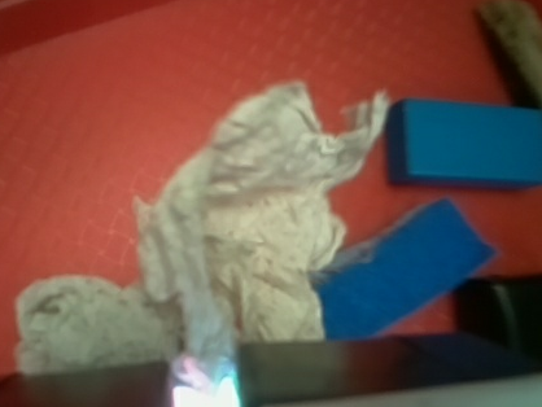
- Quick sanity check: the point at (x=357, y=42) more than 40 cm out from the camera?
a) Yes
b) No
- b)
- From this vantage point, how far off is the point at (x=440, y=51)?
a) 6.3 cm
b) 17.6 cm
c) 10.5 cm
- b)
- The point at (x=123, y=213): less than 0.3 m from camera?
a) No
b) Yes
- b)
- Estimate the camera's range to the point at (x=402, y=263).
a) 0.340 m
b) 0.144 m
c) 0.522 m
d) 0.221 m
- b)
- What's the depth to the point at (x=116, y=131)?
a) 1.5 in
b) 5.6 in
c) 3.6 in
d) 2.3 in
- b)
